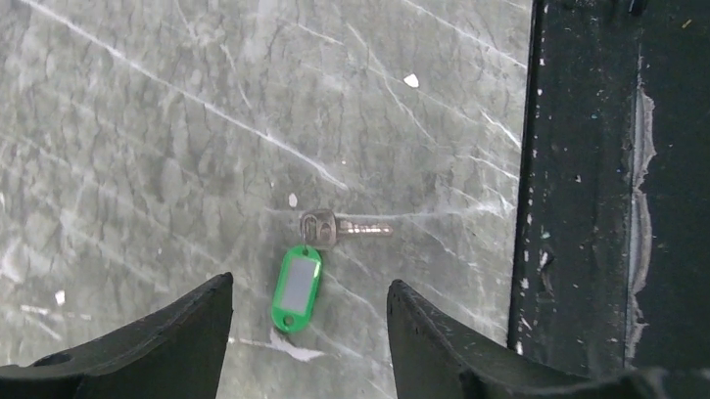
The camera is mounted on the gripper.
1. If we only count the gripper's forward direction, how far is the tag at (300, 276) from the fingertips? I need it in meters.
0.053
